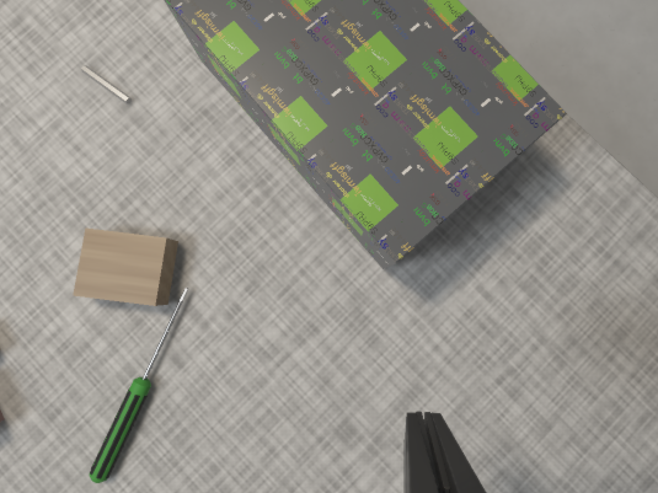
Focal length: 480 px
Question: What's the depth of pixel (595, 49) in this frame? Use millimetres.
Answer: 1082 millimetres

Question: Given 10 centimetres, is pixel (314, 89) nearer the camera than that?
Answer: no

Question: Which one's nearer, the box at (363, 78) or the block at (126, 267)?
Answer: the box

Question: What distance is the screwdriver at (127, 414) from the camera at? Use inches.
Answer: 13 inches

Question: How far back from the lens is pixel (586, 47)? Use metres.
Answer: 1.08 metres

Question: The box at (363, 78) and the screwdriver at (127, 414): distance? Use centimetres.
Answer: 28 centimetres

